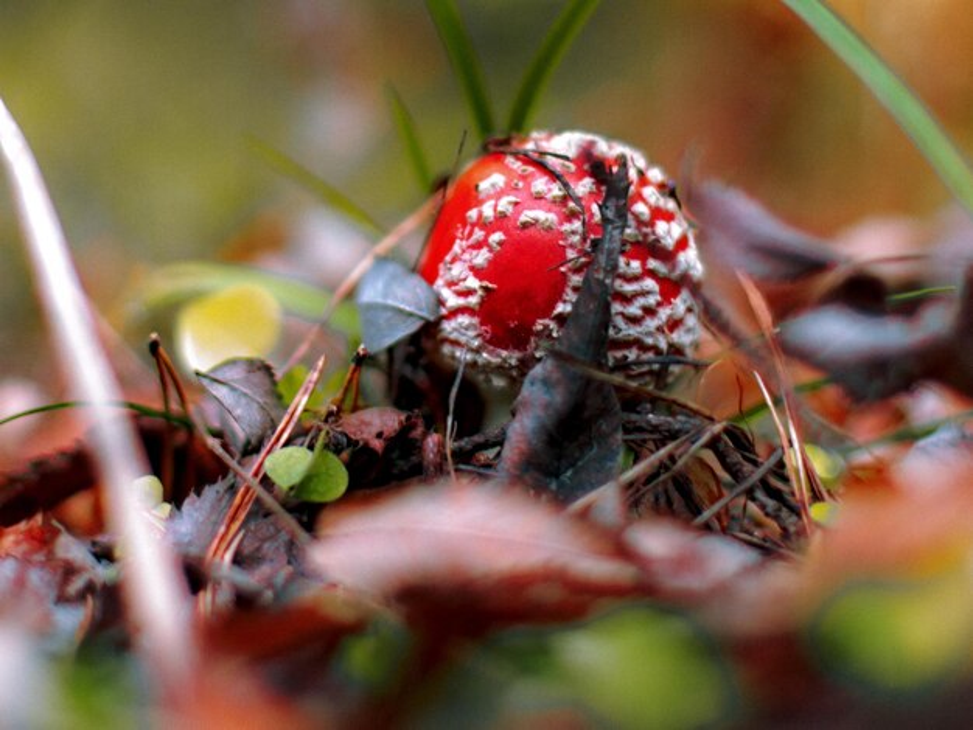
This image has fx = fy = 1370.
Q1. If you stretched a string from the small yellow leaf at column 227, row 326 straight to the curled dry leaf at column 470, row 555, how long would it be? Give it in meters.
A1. 0.101

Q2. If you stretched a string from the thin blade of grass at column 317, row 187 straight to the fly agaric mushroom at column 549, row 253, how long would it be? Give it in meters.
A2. 0.066

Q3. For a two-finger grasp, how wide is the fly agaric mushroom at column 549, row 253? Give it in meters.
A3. 0.043

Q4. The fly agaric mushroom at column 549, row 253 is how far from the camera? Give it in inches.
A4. 8.2

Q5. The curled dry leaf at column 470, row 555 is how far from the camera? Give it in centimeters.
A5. 14.4

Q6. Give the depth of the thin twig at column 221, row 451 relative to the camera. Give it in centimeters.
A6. 18.4

